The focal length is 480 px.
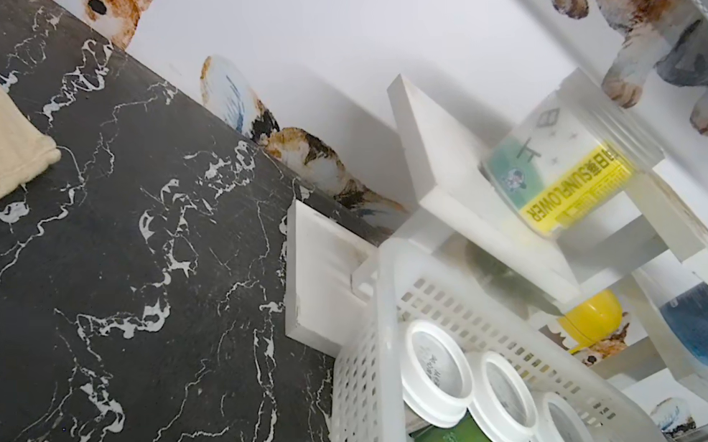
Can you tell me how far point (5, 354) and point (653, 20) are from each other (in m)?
0.57

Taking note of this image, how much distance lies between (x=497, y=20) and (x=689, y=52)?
184mm

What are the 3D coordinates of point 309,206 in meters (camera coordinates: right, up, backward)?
(-0.051, 0.013, -0.519)

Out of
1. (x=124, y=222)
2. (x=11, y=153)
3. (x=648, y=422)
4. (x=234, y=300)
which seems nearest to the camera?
(x=11, y=153)

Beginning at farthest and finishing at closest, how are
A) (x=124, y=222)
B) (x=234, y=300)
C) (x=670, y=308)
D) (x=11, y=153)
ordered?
1. (x=670, y=308)
2. (x=234, y=300)
3. (x=124, y=222)
4. (x=11, y=153)

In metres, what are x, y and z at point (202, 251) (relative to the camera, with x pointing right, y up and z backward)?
(-0.120, -0.023, -0.365)

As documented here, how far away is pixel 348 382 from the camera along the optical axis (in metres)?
0.34

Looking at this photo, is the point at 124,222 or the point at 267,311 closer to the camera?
the point at 124,222

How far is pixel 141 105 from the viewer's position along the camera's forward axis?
43.0 cm

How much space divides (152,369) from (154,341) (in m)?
0.02

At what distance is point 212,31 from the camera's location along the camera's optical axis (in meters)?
0.49

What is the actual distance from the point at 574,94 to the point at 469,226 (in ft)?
0.39

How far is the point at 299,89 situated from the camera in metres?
0.52

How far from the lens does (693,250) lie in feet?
1.12

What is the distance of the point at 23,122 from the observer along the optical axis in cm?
30.8

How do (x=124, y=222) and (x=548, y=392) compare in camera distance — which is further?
(x=548, y=392)

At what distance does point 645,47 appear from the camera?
0.51 meters

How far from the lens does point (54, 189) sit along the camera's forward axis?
30.6 centimetres

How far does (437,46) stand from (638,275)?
0.29 m

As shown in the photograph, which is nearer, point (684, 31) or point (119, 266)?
point (119, 266)

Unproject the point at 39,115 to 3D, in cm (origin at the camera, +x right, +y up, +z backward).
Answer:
(-23.5, 7.4, -34.0)

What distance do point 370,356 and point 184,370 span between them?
0.12 metres

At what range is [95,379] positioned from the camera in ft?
0.81
